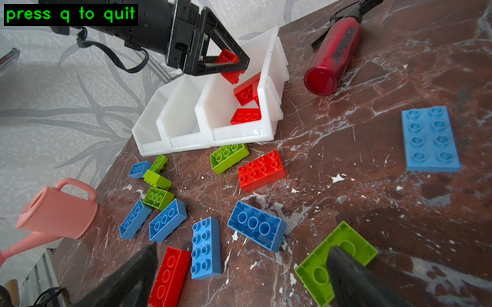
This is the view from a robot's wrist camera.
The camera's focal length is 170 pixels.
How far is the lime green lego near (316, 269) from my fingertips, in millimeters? 106 mm
